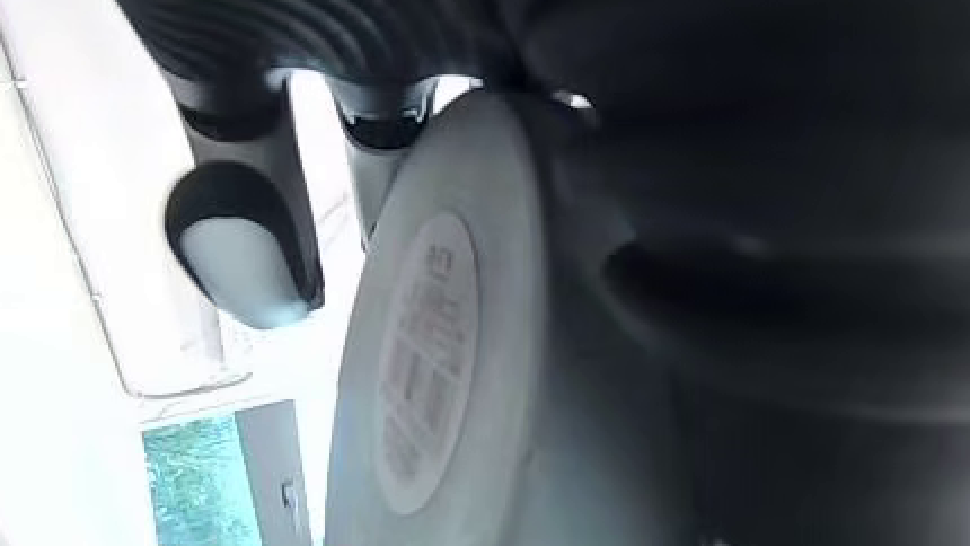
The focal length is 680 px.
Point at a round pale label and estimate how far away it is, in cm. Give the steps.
Location: (431, 328)
Endpoints: (401, 513), (451, 215)
Size in the image = sqrt((451 - 401)^2 + (513 - 215)^2) = 302 px
True size ≈ 3.9 cm
Distance = focal length * true size / size in the image = 680 * 3.9 / 302 = 8.8 cm
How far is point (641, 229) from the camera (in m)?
0.060
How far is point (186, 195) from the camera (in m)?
0.109
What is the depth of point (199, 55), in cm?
8.6
